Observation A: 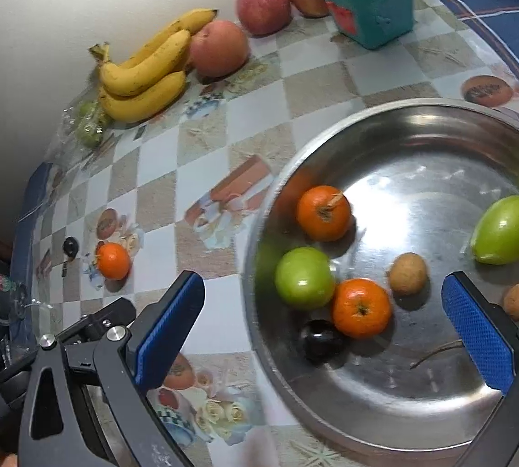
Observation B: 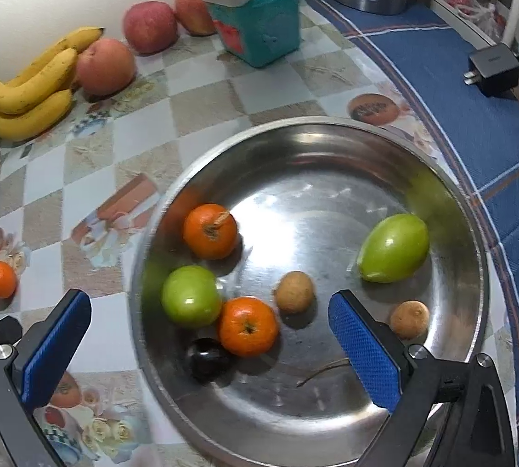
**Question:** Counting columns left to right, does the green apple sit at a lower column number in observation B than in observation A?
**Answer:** yes

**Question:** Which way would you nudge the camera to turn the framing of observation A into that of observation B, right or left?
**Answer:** right

